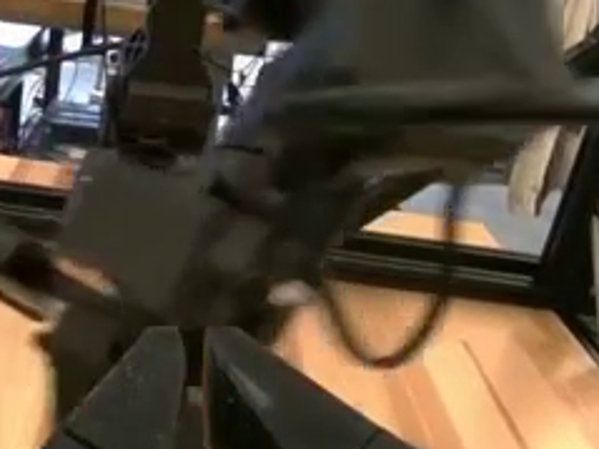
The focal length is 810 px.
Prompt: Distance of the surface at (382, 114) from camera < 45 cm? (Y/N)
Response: Y

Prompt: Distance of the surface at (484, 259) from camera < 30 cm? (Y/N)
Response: N

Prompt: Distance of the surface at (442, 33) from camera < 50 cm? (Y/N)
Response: Y

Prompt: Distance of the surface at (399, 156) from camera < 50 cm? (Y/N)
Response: Y

